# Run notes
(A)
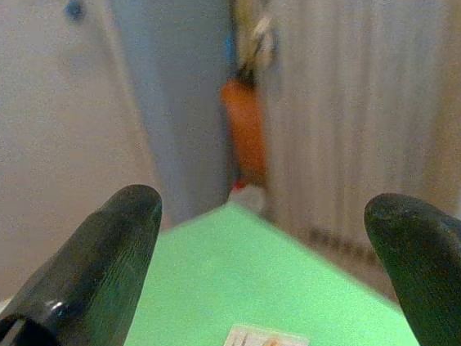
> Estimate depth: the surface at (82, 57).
828mm.
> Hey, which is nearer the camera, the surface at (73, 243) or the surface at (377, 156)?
The surface at (73, 243).
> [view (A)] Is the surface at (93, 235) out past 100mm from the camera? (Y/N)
N.
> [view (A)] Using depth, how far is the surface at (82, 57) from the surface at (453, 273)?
918mm.
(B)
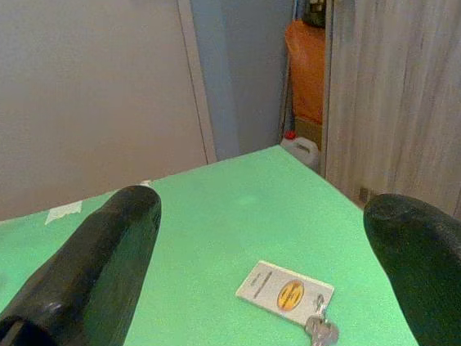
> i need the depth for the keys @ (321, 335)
271mm.
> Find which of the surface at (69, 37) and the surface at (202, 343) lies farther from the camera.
The surface at (69, 37).
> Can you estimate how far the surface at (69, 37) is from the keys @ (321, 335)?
824mm.
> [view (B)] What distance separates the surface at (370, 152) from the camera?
854mm.
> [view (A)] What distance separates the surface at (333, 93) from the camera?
750mm.
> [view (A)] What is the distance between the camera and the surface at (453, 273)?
65mm.
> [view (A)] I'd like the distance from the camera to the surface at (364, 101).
704mm.
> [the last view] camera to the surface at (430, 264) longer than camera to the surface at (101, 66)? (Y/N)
N.
